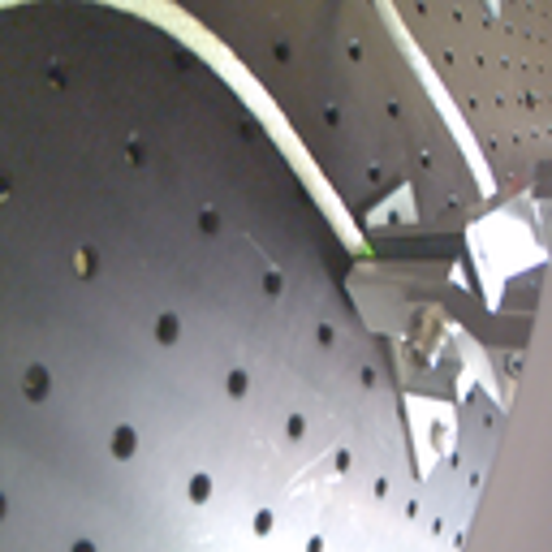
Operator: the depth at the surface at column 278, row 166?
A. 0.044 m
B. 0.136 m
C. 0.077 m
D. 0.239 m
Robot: B. 0.136 m
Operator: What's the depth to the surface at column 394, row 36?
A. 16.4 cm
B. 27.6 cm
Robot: A. 16.4 cm
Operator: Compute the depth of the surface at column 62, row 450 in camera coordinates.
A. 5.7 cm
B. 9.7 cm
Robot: B. 9.7 cm
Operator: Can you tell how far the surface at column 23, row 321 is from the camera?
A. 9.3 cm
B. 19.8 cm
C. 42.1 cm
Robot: A. 9.3 cm
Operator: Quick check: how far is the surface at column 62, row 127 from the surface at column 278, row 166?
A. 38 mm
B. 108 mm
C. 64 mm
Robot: C. 64 mm
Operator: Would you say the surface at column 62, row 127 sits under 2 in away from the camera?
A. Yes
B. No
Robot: B. No
